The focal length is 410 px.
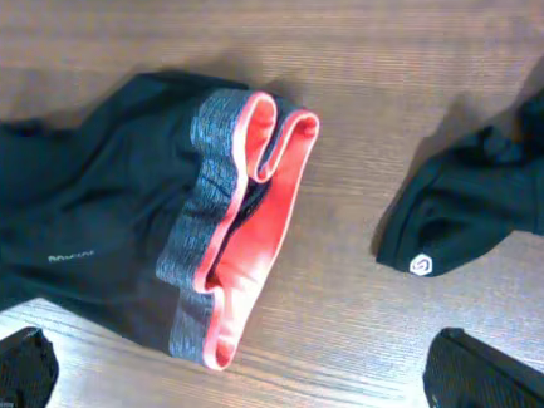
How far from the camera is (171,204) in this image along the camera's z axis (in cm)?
35.3

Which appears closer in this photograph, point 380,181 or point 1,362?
point 1,362

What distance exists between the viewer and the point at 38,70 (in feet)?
1.318

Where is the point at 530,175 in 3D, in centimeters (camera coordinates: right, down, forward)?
(18.0, -2.0, 29.8)

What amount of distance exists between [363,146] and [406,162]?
3.7 cm

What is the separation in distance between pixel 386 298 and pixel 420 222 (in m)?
0.069

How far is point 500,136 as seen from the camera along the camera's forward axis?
305mm

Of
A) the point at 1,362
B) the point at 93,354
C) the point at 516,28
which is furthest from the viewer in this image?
the point at 93,354

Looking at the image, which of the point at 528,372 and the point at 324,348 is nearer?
the point at 528,372

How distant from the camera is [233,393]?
1.203 feet

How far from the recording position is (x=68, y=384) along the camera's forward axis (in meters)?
0.390

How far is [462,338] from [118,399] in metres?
0.384

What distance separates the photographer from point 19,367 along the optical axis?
0.259 feet

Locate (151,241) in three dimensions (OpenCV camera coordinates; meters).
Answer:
(-0.106, 0.033, 0.351)

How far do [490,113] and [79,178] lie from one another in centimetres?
35.2

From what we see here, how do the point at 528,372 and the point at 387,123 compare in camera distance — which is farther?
the point at 387,123

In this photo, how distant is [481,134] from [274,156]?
0.508ft

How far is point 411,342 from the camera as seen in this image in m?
0.347

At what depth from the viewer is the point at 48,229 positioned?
1.120ft

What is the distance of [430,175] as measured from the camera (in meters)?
0.337

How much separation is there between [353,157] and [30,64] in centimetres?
34.1

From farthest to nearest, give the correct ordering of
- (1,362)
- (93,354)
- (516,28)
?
(93,354), (516,28), (1,362)

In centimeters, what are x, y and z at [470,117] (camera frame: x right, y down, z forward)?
(16.1, -7.1, 34.4)
